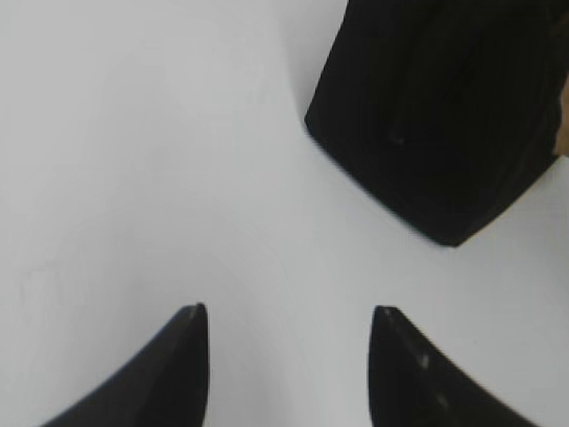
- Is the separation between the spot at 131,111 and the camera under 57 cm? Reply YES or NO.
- YES
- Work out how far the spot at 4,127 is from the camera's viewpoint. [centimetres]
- roughly 41.1 cm
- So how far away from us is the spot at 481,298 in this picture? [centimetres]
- roughly 34.0 cm
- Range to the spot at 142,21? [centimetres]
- roughly 44.6 cm
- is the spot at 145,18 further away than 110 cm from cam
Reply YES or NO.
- NO
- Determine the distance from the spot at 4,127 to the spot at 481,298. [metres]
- roughly 0.381 m
